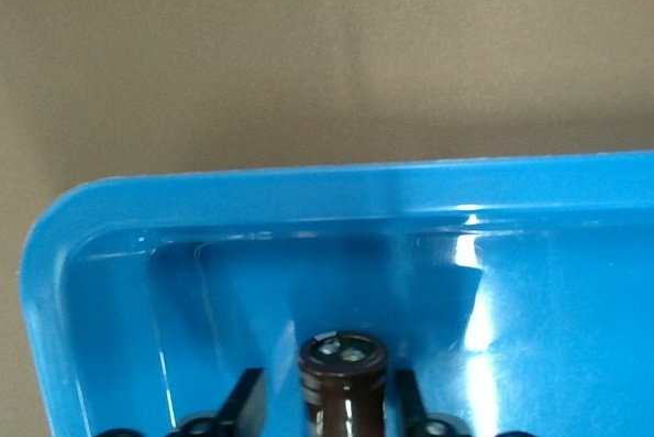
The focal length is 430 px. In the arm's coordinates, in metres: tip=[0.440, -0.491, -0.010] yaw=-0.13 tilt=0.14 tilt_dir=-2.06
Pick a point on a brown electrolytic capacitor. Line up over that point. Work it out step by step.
Brown electrolytic capacitor: pixel (342, 406)
Spot straight below the gripper: (328, 407)
Error right in the picture ≈ 0.008 m
Error up in the picture ≈ 0.021 m
Picture right, in the arm's axes = (cos(yaw), sin(yaw)) = (cos(-0.13), sin(-0.13)) = (0.992, -0.130)
Picture up, in the arm's axes = (-sin(yaw), cos(yaw)) = (0.130, 0.992)
Move = error right * picture right + error up * picture up = 0.008 * (0.992, -0.130) + 0.021 * (0.130, 0.992) = (0.011, 0.020) m
Goal = tip + move = (0.440, -0.491) + (0.011, 0.020) = (0.451, -0.471) m
Length of the move = sqrt(0.011^2 + 0.020^2) = 0.023 m
Lined up already (within 0.02 m)? 0.023 >= 0.02, so no
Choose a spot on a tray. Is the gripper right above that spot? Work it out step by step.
Tray: pixel (100, 307)
Spot straight below the gripper: (328, 407)
Error right in the picture ≈ -0.068 m
Error up in the picture ≈ 0.050 m
Picture right, in the arm's axes = (cos(yaw), sin(yaw)) = (cos(-0.13), sin(-0.13)) = (0.992, -0.130)
Picture up, in the arm's axes = (-sin(yaw), cos(yaw)) = (0.130, 0.992)
Move = error right * picture right + error up * picture up = -0.068 * (0.992, -0.130) + 0.050 * (0.130, 0.992) = (-0.061, 0.058) m
Goal = tip + move = (0.440, -0.491) + (-0.061, 0.058) = (0.379, -0.433) m
Length of the move = sqrt((-0.061)^2 + 0.058^2) = 0.084 m
Lined up (within 0.02 m)? 0.084 >= 0.02, so no
